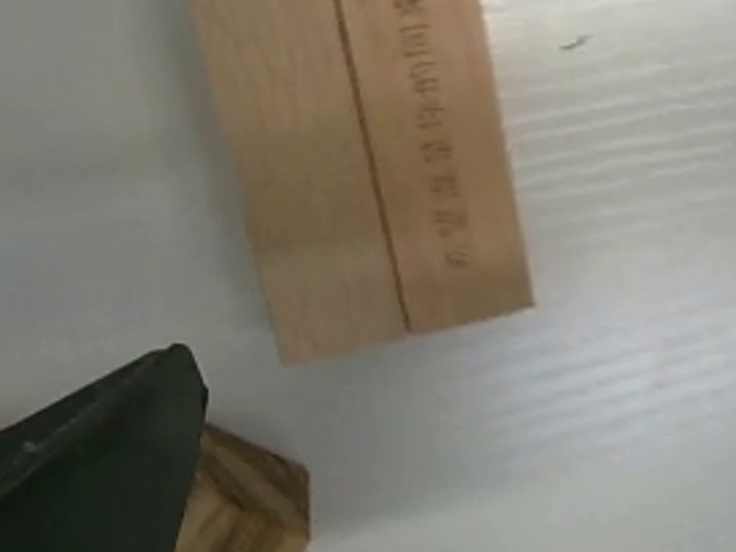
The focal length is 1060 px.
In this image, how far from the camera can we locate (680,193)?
0.229m

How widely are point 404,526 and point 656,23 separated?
12.7 cm

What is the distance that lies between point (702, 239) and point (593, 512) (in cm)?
7.0

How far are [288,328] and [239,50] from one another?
52 millimetres

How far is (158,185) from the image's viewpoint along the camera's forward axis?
22.2 centimetres

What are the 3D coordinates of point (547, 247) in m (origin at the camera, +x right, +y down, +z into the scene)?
(0.040, -0.006, 0.231)

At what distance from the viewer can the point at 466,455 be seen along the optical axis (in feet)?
0.800

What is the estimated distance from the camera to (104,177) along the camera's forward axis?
8.71 inches

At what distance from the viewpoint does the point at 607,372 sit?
240mm

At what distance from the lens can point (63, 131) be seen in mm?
218

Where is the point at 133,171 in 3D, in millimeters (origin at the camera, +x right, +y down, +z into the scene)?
(-46, -21, 221)

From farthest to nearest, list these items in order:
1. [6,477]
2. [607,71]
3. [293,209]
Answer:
[607,71], [293,209], [6,477]

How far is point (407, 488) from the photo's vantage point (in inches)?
9.65

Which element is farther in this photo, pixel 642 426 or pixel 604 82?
pixel 642 426

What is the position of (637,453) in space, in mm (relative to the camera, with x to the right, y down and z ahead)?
(64, 42, 246)

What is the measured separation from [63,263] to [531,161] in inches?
3.88

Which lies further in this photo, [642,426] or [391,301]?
[642,426]

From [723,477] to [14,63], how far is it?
0.596ft

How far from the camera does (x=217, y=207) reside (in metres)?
0.224

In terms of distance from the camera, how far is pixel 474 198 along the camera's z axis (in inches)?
7.82

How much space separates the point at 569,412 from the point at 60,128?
12.5cm

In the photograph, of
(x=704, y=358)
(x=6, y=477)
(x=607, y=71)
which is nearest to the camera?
(x=6, y=477)

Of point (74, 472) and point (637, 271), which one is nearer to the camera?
point (74, 472)
